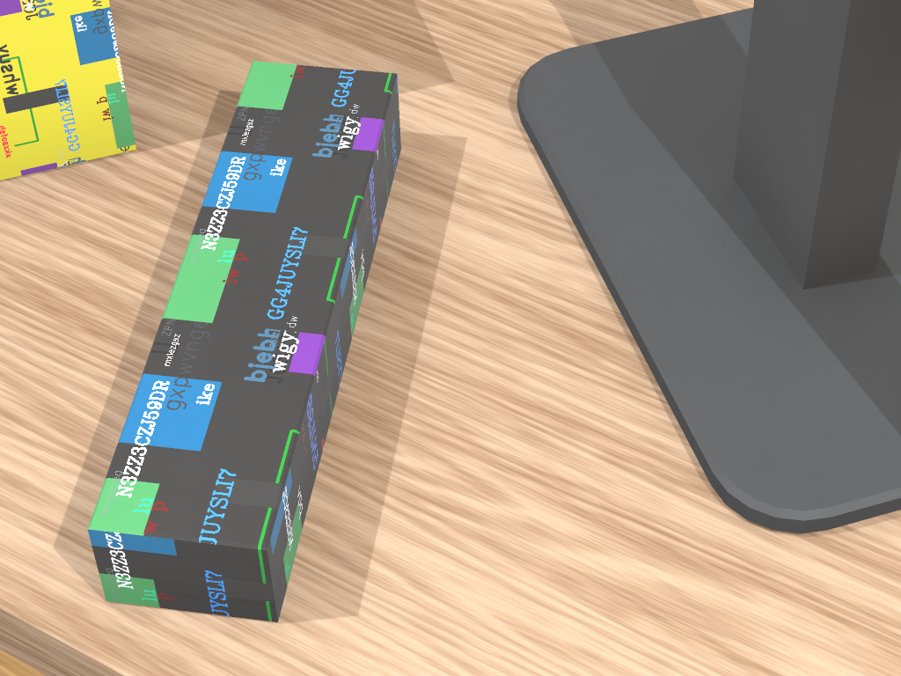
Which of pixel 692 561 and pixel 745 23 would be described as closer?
pixel 692 561

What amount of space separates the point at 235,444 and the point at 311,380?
3.1 cm

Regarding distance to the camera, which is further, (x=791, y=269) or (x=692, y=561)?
(x=791, y=269)

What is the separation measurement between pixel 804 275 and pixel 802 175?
35 mm

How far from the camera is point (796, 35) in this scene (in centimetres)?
56.7

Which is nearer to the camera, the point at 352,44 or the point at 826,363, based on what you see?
the point at 826,363

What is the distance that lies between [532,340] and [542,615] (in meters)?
0.104

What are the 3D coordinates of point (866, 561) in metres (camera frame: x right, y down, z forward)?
(0.118, 0.063, 0.551)

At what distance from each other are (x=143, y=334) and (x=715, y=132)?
204 mm

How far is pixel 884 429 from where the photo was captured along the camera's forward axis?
57.0cm

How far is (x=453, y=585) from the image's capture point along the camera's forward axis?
548 mm

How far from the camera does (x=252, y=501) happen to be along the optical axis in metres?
0.525

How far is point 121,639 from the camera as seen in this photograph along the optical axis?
53.8 cm

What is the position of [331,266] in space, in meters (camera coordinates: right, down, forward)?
(-0.036, -0.022, 0.585)

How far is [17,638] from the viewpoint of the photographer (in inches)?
21.91

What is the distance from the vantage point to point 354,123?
628mm

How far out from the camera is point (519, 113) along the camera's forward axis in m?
0.678
